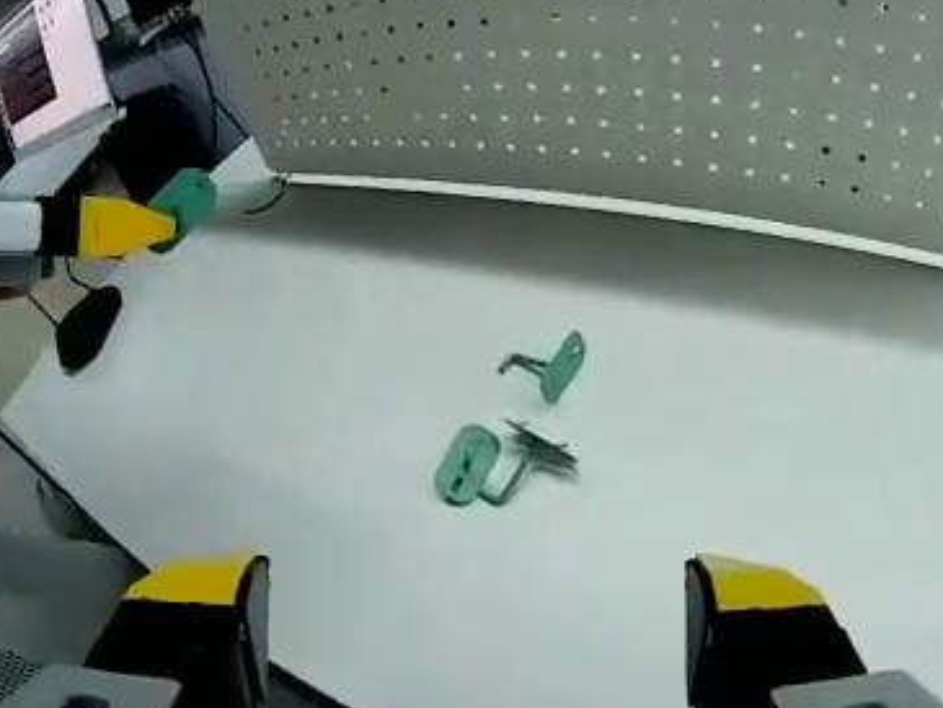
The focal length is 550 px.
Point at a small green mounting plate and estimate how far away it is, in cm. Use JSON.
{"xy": [474, 453], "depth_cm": 28.4}
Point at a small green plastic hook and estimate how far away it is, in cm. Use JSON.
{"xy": [559, 370], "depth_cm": 29.5}
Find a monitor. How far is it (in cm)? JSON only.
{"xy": [42, 58], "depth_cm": 56.7}
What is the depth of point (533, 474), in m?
0.27
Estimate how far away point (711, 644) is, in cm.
7.0
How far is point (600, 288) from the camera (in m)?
0.36
